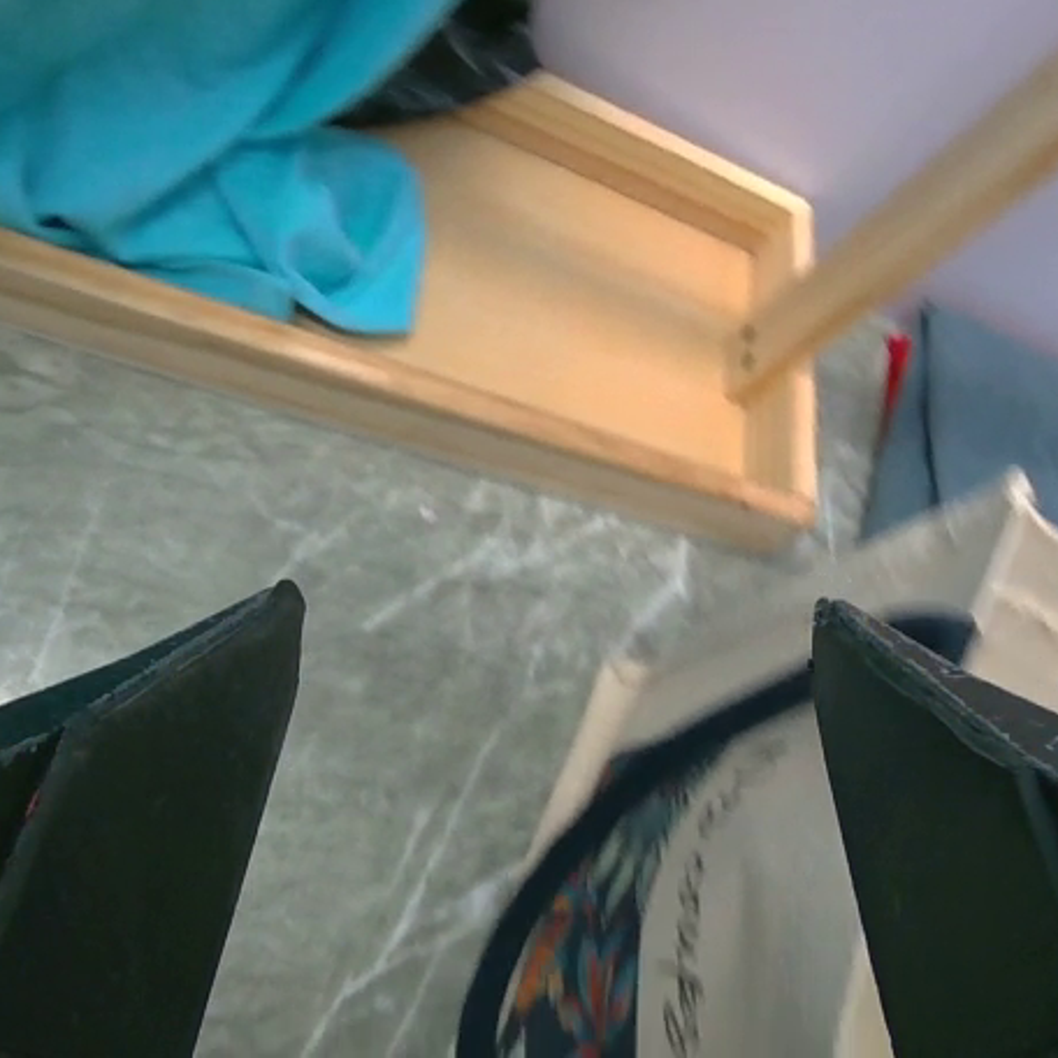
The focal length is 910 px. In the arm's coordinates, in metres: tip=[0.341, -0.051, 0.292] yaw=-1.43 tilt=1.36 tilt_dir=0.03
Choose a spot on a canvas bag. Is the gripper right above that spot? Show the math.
Canvas bag: at (755, 966)
Where the gripper would land: (261, 810)
Gap right in the picture ~ 0.082 m
Gap up in the picture ~ -0.053 m
Picture right, in the arm's axes = (cos(yaw), sin(yaw)) = (cos(-1.43), sin(-1.43)) = (0.140, -0.990)
Picture up, in the arm's axes = (-sin(yaw), cos(yaw)) = (0.990, 0.140)
Move = gap right * picture right + gap up * picture up = 0.082 * (0.140, -0.990) + (-0.053) * (0.990, 0.140) = (-0.041, -0.089) m
Goal = tip + move = (0.341, -0.051) + (-0.041, -0.089) = (0.300, -0.140) m
Distance to move = sqrt((-0.041)**2 + (-0.089)**2) = 0.098 m
Lined up (within 0.02 m)? 0.098 >= 0.02, so no
